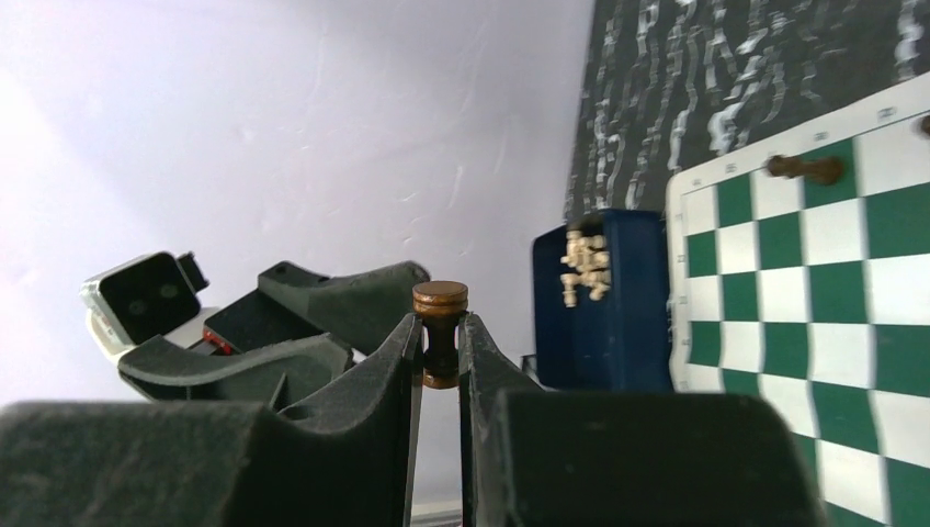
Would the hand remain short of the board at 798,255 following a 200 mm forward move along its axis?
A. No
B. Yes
A. No

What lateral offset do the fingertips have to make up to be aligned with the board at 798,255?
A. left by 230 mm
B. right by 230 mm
B. right by 230 mm

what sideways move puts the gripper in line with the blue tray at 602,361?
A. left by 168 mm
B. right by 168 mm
B. right by 168 mm

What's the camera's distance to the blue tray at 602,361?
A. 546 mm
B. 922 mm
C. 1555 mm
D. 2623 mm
A. 546 mm

